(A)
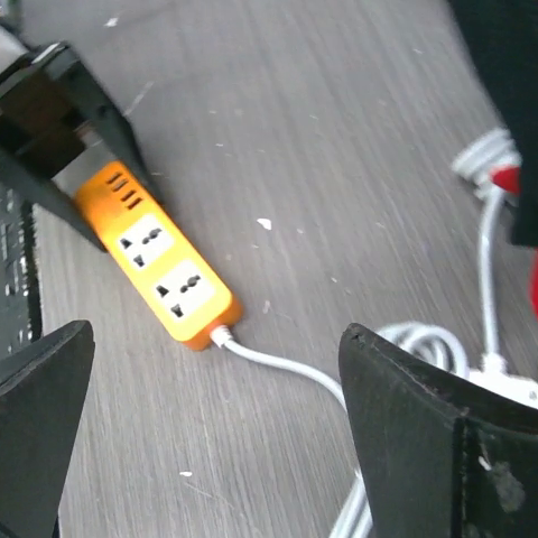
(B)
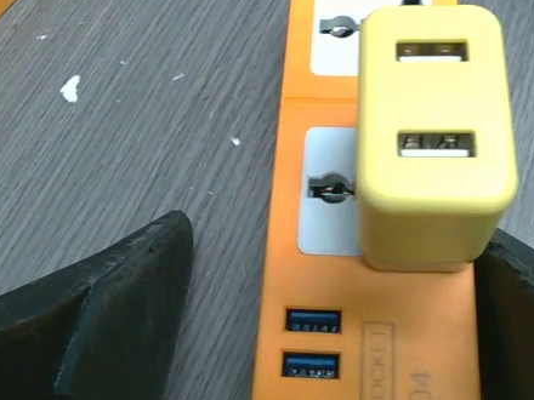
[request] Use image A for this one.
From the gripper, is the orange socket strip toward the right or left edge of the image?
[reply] left
